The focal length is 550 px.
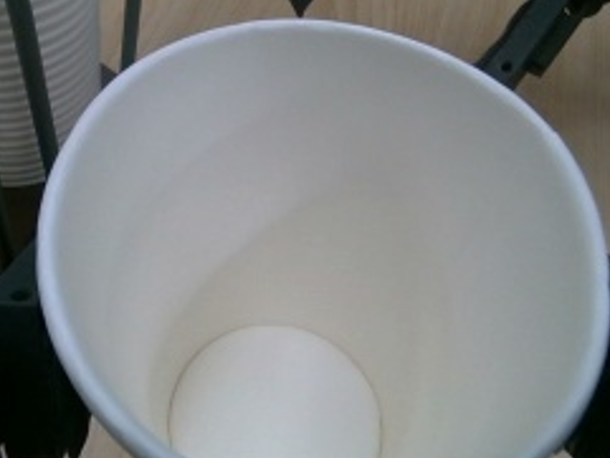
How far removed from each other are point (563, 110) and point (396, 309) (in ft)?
1.07

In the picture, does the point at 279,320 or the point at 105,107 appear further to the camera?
the point at 279,320

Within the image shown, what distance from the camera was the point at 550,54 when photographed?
0.17 metres

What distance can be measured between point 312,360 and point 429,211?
0.05 metres

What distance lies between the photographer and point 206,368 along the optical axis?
0.13 m

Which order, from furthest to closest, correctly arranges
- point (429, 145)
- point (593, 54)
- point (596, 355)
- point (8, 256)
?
point (593, 54), point (8, 256), point (429, 145), point (596, 355)

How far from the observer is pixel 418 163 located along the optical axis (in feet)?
0.31

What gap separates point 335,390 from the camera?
5.00 inches

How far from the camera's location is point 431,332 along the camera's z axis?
3.90 inches

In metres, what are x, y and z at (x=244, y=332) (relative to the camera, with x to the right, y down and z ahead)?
(-0.016, 0.026, 0.138)

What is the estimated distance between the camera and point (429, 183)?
0.313 ft

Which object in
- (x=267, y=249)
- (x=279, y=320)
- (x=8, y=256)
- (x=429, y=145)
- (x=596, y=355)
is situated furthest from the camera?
(x=8, y=256)

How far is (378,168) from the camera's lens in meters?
0.10

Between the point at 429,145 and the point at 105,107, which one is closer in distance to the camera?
the point at 105,107

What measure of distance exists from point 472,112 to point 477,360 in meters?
0.04

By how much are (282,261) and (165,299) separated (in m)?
0.03

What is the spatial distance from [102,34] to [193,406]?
0.25m

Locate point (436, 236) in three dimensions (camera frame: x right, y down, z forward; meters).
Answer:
(0.022, 0.001, 0.097)

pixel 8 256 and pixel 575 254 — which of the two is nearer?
pixel 575 254

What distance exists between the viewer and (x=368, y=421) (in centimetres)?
12.1

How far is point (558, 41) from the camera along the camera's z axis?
0.18 meters

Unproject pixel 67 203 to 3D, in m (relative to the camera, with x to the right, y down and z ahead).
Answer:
(-0.031, -0.003, 0.069)

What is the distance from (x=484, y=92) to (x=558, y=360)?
0.04 m
